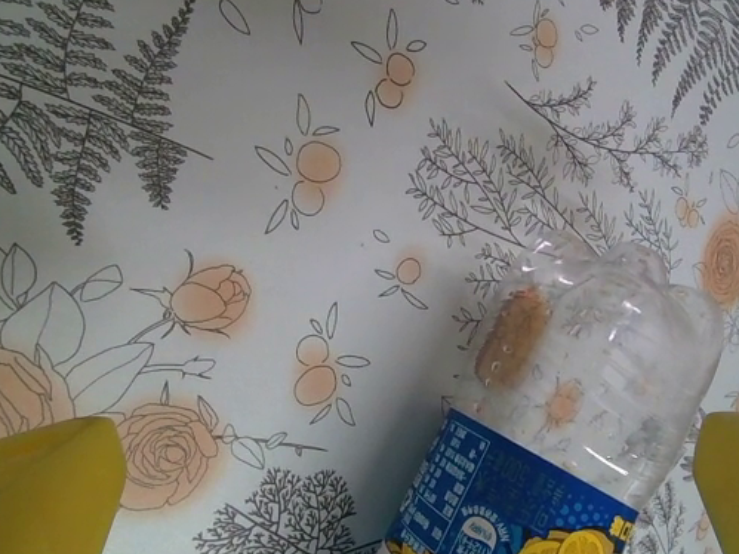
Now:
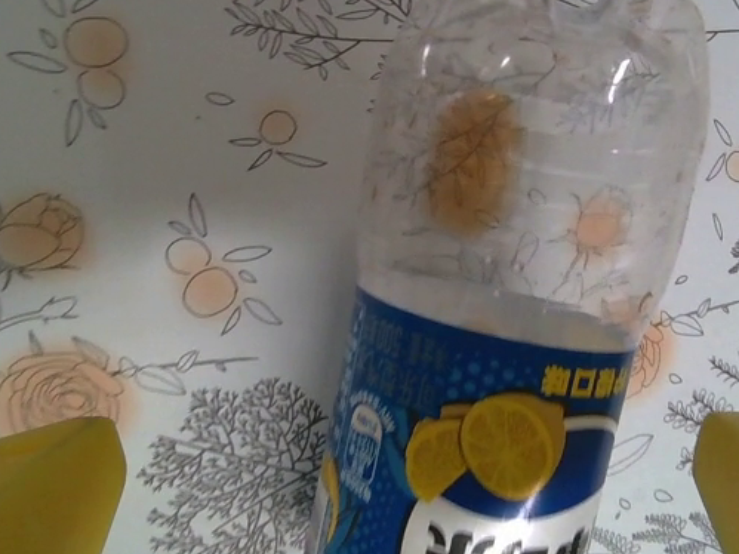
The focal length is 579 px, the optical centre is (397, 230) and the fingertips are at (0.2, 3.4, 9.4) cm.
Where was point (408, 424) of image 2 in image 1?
[521, 539]
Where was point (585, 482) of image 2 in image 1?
out of view
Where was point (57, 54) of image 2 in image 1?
[288, 160]
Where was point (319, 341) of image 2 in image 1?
[373, 446]
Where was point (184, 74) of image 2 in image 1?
[365, 209]
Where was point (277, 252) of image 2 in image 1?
[373, 366]
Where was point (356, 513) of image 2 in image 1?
out of view
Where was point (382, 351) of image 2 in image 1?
[507, 480]
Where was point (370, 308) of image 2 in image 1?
[498, 444]
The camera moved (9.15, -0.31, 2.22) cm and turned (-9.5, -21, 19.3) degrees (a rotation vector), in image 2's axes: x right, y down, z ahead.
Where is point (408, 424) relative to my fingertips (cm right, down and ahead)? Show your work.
Match in image 1: (521, 539)
Lens distortion: small
Corrected for the turn = (521, 539) rotated by (9.5, 21, -19.3) degrees = (850, 370)
Shift in x = 850 - 408 = 442 px
Pixels from centre = 850 - 397 = 453 px
Depth = (focal length * move right - pixels from centre * move ahead) / shift = (579 * 9.15 - 453 * 2.22) / 442 = (5297.85 - 1005.66) / 442 = 4292.19 / 442 = 9.7 cm
Right of the camera = (x - centre x) * depth / focal length = (408 - 397) * 9.7 / 579 = 0.2 cm
Down from the camera = (y - centre y) * depth / focal length = (424 - 230) * 9.7 / 579 = 3.3 cm
Offset = (right, down, depth) - fingertips = (0.2, 3.3, 9.7) - (0.2, 3.4, 9.4) = (0.0, -0.1, 0.3) cm
Is that point where the fingertips would close? yes
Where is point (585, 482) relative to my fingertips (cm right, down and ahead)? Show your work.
Match in image 1: out of view, so can't triangulate
Estimated depth ~ 9.9 cm
Right of the camera = (x - centre x) * depth / focal length = (585 - 397) * 9.9 / 579 = 3.2 cm
Down from the camera = (y - centre y) * depth / focal length = (482 - 230) * 9.9 / 579 = 4.3 cm
Offset = (right, down, depth) - fingertips = (3.2, 4.3, 9.9) - (0.2, 3.4, 9.4) = (3.0, 0.9, 0.5) cm
Is that point where the fingertips would close? maybe
